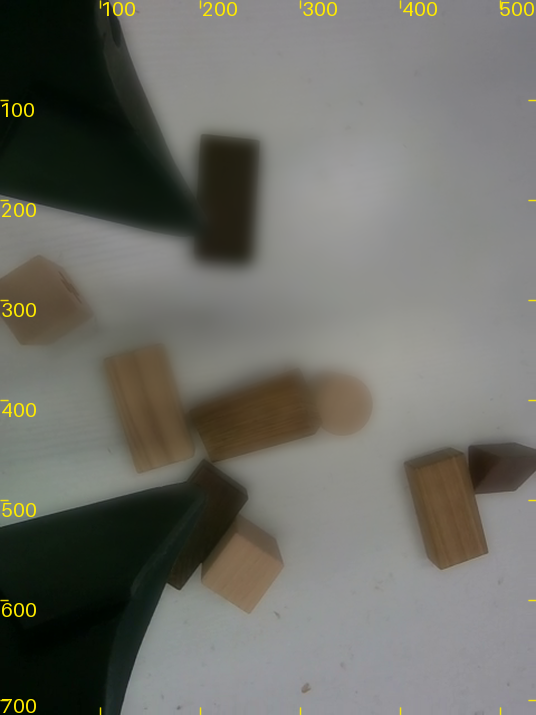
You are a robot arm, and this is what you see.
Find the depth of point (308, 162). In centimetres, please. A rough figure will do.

23

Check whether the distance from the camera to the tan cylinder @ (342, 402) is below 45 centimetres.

yes

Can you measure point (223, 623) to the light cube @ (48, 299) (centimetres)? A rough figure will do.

19

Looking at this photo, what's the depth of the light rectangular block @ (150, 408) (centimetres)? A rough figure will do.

21

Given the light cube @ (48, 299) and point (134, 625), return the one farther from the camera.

light cube @ (48, 299)

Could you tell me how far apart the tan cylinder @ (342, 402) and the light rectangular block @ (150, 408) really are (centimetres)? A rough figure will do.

9

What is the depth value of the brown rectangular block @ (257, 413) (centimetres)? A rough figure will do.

21

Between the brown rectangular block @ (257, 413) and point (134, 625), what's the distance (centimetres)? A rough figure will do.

13

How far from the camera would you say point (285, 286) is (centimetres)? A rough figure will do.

23

